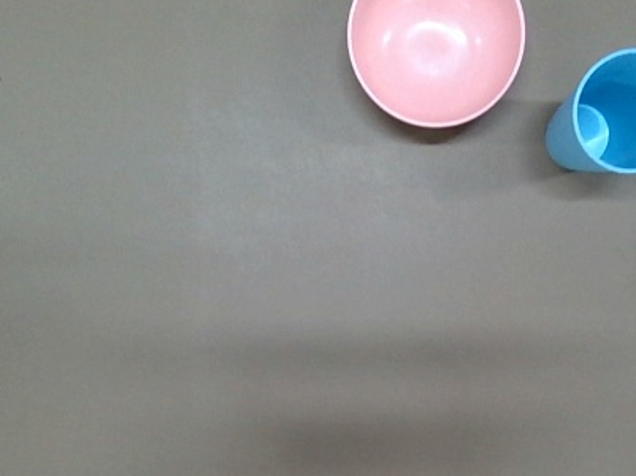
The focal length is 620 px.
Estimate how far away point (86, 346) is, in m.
0.546
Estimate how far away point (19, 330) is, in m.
0.543
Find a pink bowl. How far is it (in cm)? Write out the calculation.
Location: (438, 18)
Edge pixels: (348, 38), (524, 38)
Apparent span = 524 − 348 = 176 px
True span ≈ 13.5 cm
Depth = focal length × true span / apparent span = 620 × 13.5 / 176 = 47.6 cm
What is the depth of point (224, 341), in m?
0.547
